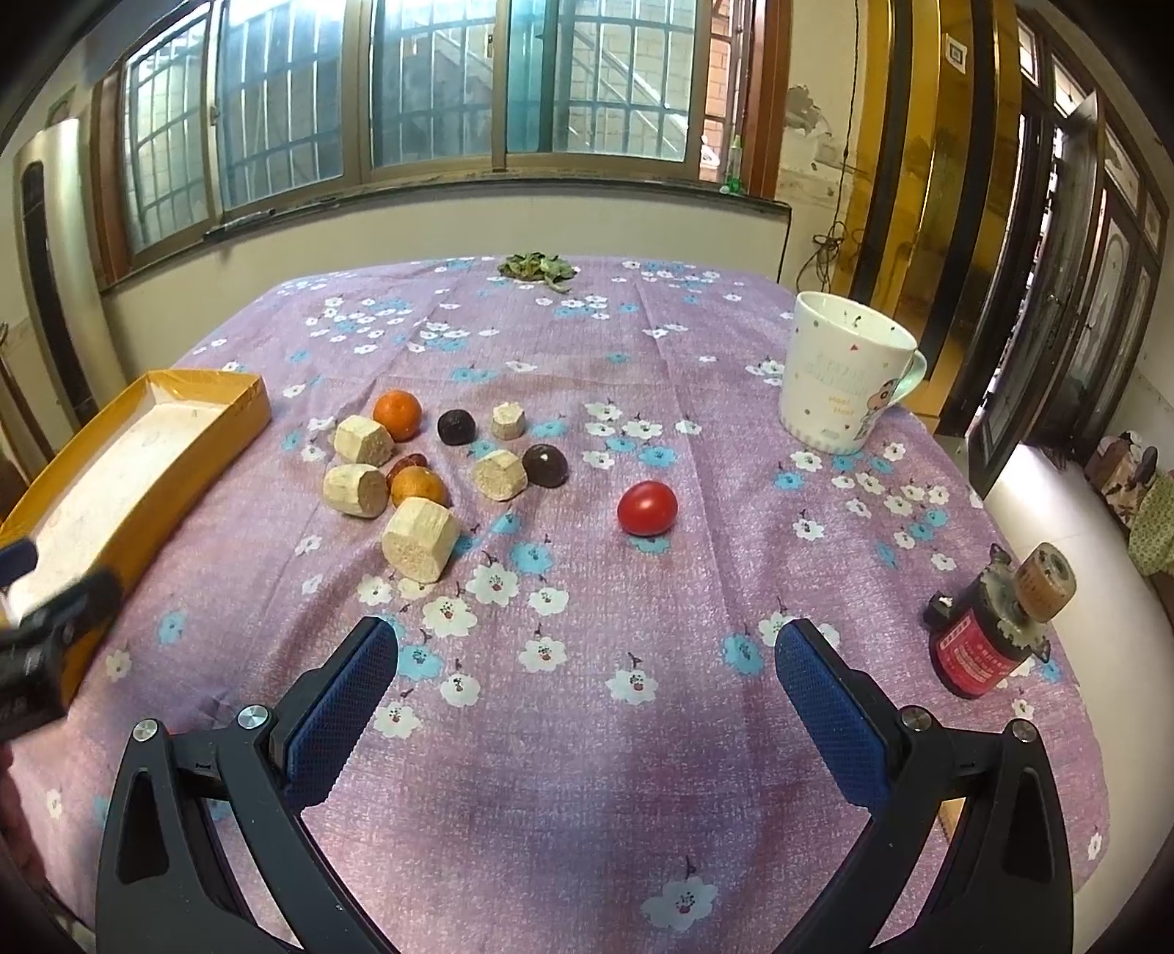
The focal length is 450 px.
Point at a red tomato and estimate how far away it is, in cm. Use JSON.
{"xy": [646, 511], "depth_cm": 23.2}
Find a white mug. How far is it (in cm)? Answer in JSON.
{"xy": [853, 362], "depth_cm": 25.4}
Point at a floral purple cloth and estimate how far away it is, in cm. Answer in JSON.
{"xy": [585, 759], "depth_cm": 15.3}
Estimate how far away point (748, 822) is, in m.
0.128
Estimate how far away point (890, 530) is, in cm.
25.1
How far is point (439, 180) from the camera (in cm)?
105.7
